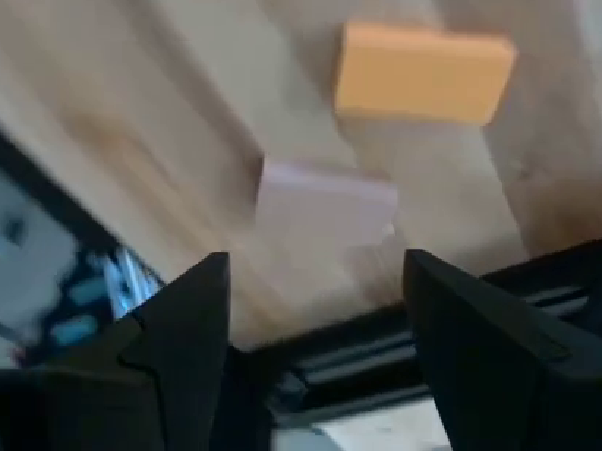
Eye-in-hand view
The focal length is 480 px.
Q1. If a person has spotted the wood block at (325, 201), is looking rightward in the picture the right advice for finding the orange block at (424, 71)?
[1] no
[2] yes
A1. [2] yes

Q2. If horizontal pixel positions are counted from the image's left edge, is the orange block at (424, 71)'s value larger or smaller than the gripper's?
[1] larger
[2] smaller
A2. [1] larger

Q3. If someone viewed this photo upside down, would the wood block at (325, 201) look lower than the orange block at (424, 71) to them?
[1] yes
[2] no
A3. [2] no

